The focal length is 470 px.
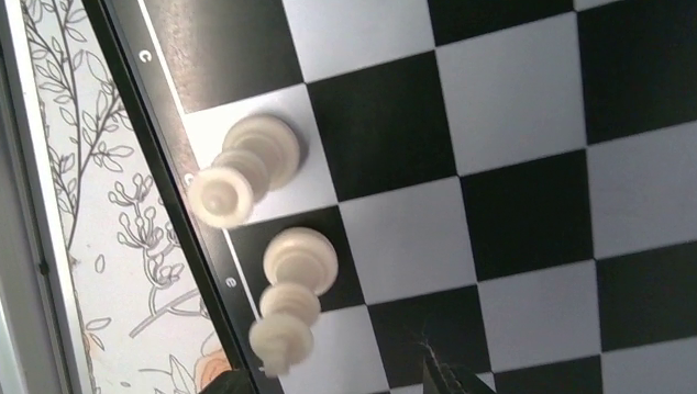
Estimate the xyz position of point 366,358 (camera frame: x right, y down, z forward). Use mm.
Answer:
(5, 49, 140)

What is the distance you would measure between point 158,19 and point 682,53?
12.1 centimetres

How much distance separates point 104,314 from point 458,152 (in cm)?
13.0

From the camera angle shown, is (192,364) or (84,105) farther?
(192,364)

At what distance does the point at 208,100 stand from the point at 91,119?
0.148 feet

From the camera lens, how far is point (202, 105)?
0.388ft

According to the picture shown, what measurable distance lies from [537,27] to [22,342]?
0.194 metres

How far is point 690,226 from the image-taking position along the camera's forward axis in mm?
123

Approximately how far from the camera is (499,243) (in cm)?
12.7

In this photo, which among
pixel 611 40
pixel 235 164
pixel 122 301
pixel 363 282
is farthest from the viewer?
pixel 122 301

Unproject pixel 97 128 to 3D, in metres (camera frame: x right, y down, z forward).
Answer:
(-0.074, -0.020, 0.139)

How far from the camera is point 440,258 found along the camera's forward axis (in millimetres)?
129

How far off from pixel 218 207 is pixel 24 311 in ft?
0.429

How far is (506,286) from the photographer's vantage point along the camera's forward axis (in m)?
0.131

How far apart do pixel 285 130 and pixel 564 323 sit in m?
0.095

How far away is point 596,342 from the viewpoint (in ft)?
0.445

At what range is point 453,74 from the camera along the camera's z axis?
11.4 cm

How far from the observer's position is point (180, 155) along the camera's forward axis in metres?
0.123

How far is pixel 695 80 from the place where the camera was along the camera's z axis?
0.369 feet

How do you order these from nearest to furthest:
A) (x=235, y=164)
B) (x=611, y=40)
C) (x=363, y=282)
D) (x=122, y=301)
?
(x=235, y=164) < (x=611, y=40) < (x=363, y=282) < (x=122, y=301)

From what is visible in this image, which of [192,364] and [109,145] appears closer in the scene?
[109,145]

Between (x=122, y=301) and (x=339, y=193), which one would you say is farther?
(x=122, y=301)

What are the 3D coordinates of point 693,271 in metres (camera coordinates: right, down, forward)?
(0.093, 0.020, 0.127)
